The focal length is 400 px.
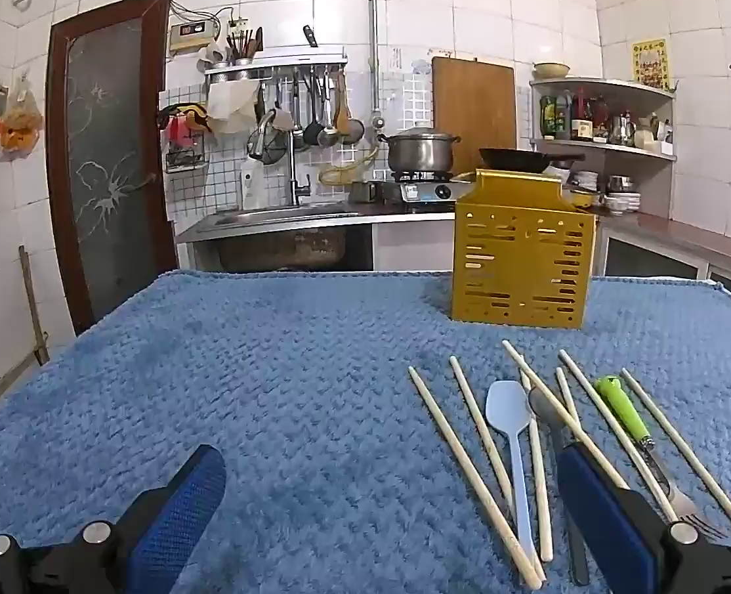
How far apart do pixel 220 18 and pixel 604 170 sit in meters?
2.120

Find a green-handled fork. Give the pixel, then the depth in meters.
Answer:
(629, 416), 0.245 meters

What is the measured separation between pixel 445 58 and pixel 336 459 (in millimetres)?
1909

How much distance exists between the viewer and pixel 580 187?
5.857ft

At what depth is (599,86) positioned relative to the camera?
1.537 m

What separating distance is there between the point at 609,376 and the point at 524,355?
3.57 inches

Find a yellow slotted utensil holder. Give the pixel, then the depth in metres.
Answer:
(522, 265), 0.408 metres

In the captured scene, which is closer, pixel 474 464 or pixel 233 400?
pixel 474 464

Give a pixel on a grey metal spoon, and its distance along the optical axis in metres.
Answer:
(550, 419), 0.251 metres

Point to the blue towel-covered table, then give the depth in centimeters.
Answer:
(291, 390), 31.9 centimeters

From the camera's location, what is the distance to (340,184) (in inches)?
67.45

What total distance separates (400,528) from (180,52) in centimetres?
193.7

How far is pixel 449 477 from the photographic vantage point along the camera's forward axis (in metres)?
0.218

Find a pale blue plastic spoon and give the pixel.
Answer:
[514, 442]

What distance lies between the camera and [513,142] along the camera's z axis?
182.8 centimetres

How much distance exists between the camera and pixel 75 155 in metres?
1.472

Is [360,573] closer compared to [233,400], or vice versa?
[360,573]

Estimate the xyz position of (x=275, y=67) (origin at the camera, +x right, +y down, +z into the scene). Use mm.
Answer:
(-389, -977, 1493)

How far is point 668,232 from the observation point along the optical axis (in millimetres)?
1129

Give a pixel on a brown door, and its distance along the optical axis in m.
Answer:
(111, 153), 1.521 m

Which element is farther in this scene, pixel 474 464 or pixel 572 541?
pixel 474 464

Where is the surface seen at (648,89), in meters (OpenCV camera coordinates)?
(1.284, -1.014, 1.364)

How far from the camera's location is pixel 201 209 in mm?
1680
